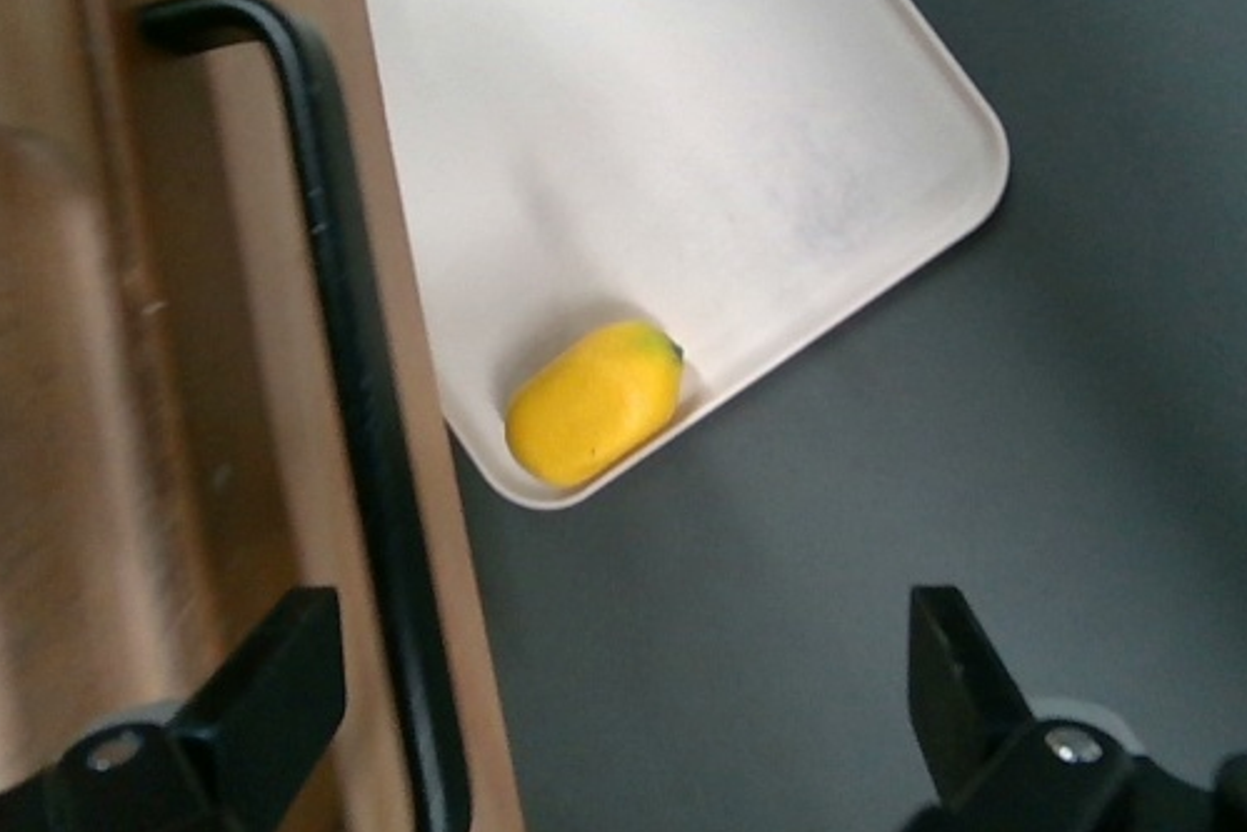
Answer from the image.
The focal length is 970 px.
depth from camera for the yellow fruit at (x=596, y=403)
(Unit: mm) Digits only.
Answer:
382
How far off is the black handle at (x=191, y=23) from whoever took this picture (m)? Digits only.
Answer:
0.176
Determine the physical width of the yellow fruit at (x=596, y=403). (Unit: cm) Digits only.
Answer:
4.6
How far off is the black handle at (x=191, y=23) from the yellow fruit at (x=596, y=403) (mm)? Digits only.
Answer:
235
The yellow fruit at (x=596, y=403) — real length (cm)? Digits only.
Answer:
7.7
